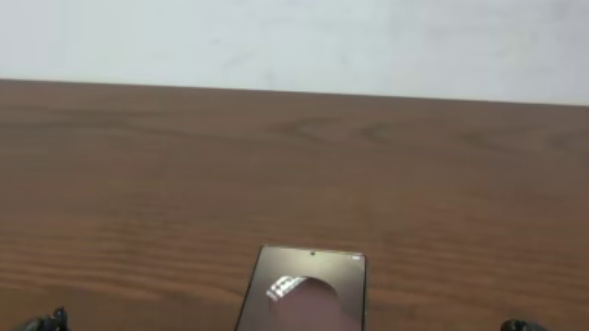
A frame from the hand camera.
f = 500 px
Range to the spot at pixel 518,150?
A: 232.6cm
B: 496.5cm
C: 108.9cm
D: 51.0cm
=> D
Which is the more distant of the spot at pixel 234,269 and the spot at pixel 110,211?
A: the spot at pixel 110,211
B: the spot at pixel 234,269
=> A
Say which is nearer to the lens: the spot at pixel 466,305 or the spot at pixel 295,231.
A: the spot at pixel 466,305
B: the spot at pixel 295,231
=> A
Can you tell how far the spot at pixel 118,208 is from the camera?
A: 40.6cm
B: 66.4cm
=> A
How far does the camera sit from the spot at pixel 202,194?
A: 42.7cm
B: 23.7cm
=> A
